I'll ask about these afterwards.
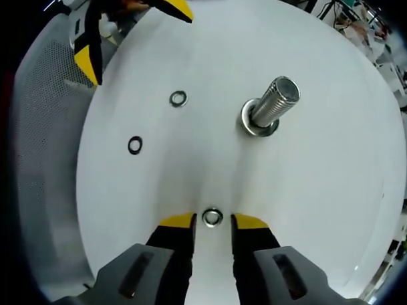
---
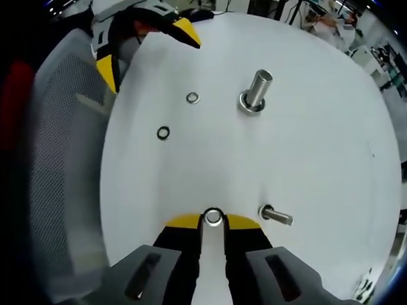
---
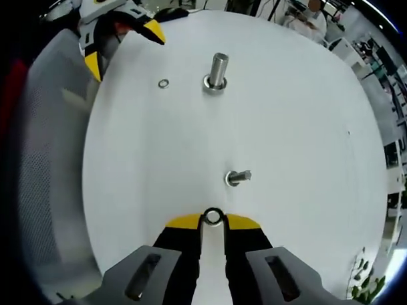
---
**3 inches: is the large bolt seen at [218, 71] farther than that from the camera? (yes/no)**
Yes

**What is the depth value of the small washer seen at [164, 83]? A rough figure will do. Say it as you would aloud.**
Eight inches

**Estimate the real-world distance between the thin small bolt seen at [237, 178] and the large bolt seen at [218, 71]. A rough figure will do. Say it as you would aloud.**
Five inches

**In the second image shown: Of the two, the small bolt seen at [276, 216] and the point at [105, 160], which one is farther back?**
The point at [105, 160]

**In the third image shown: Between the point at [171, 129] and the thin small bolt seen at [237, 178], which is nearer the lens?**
The thin small bolt seen at [237, 178]

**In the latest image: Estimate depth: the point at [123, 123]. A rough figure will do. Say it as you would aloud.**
Seven inches

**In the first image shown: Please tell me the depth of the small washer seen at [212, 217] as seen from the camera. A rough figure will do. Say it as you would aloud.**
Five inches

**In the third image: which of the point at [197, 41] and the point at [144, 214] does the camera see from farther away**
The point at [197, 41]

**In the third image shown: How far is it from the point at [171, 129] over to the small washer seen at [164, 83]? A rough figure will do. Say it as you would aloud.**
Three inches

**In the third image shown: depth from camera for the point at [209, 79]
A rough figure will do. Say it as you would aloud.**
Eight inches

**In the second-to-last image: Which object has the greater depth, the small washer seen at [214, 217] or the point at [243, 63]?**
The point at [243, 63]

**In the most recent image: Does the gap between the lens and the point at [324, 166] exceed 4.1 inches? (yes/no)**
Yes

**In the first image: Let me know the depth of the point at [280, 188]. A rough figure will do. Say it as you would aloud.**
Five inches

